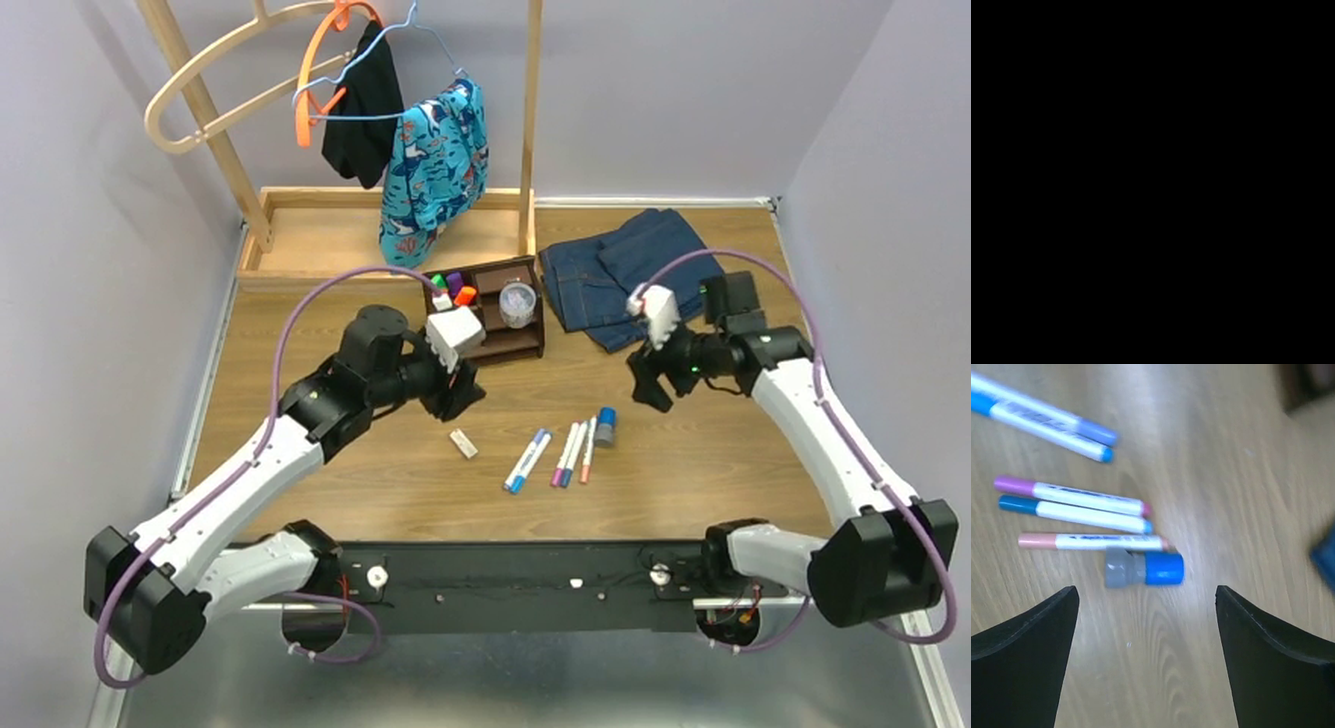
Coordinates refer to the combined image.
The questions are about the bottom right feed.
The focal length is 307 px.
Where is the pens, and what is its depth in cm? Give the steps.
Location: (1074, 513)
Endpoints: (999, 501), (1151, 527)
Size in pixels = √((1151 − 999)² + (527 − 501)²) = 154 px
Physical size ≈ 12.2 cm
Depth = focal length × physical size ÷ size in pixels = 307 × 12.2 ÷ 154 = 24.3 cm
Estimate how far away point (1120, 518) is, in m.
0.250
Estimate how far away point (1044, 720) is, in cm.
10.7
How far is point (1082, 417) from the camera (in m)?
0.240
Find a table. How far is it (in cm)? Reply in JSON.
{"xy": [1234, 481], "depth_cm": 26.2}
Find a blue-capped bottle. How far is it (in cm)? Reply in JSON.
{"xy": [1144, 568], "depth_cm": 24.3}
